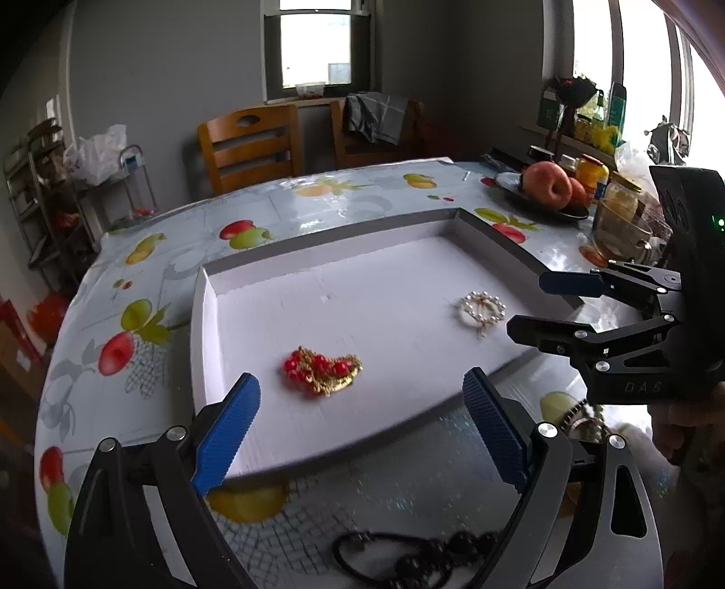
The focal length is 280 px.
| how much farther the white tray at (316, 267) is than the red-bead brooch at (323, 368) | 4.0 inches |
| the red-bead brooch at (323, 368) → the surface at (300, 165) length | 44.7 inches |
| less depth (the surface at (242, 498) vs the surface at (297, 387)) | the surface at (242, 498) |
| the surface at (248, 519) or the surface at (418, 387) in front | the surface at (248, 519) |
